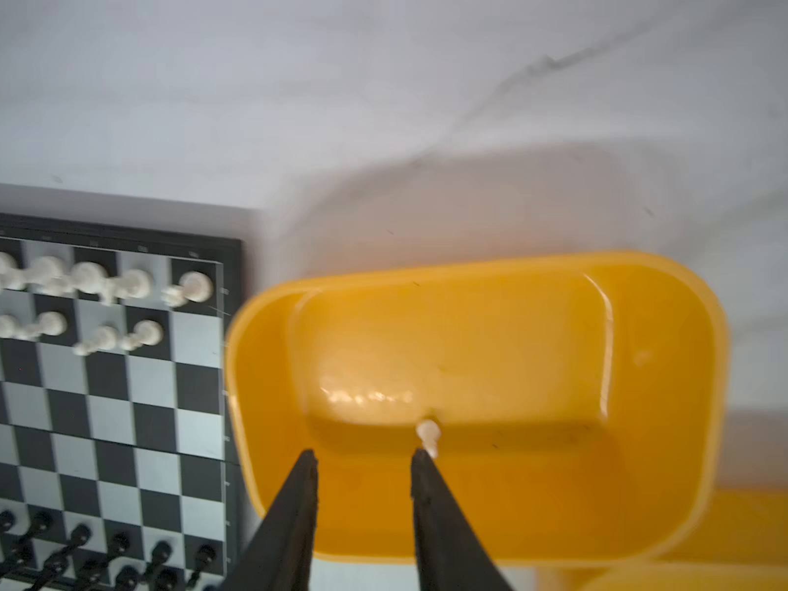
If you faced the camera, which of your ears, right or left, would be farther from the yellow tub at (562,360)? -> right
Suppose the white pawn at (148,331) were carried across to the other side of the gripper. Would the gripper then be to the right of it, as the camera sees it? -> no
